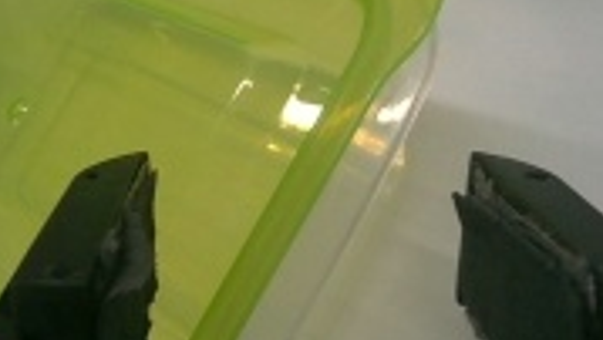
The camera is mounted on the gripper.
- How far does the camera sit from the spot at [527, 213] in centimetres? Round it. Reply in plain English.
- The camera sees the spot at [527, 213] at a depth of 9 centimeters.
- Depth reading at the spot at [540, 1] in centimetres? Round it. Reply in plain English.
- Relative to the camera, the spot at [540, 1] sits at a depth of 15 centimeters.
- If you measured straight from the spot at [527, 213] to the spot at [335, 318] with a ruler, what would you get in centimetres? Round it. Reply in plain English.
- The spot at [527, 213] and the spot at [335, 318] are 7 centimeters apart.
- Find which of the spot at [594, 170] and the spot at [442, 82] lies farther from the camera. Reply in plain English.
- Comparing how far the spot at [594, 170] and the spot at [442, 82] are from the camera, the farther is the spot at [442, 82].
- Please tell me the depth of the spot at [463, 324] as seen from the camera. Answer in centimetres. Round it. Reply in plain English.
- Looking through the camera, the spot at [463, 324] is about 14 centimeters away.
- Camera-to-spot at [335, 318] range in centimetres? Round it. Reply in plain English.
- The spot at [335, 318] sits 15 centimeters from the camera.
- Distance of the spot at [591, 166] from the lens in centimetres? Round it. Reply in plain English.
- The depth of the spot at [591, 166] is 14 centimeters.
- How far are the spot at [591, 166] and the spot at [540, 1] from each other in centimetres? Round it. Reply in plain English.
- Straight-line distance, the spot at [591, 166] to the spot at [540, 1]: 4 centimeters.
